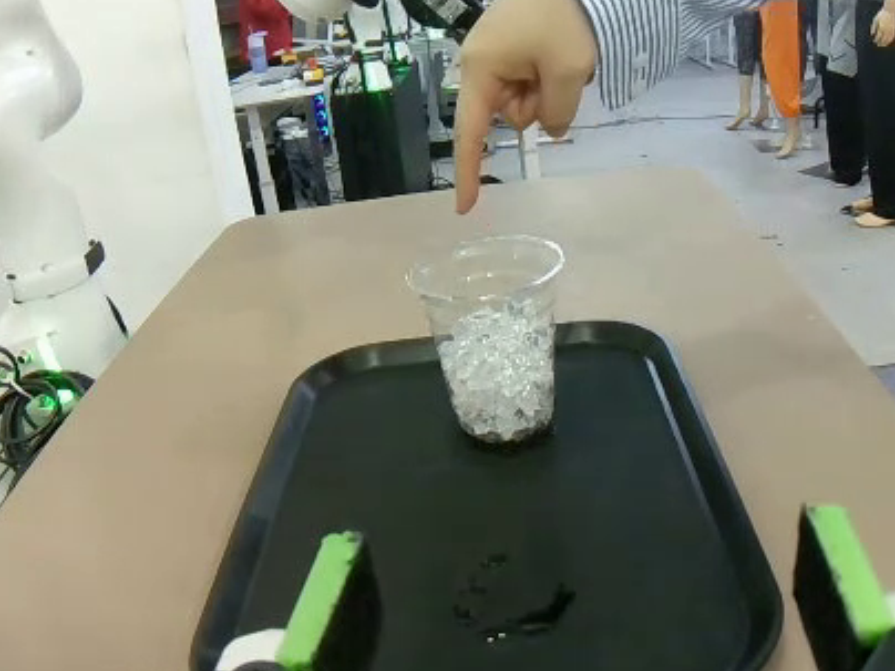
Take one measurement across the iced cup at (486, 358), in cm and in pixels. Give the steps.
Real size ≈ 11.6 cm
Edges: (486, 240), (486, 441)
Apparent size = 441 − 240 = 201 px
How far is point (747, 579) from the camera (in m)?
0.33
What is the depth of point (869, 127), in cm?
316.3
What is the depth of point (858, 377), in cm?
46.6
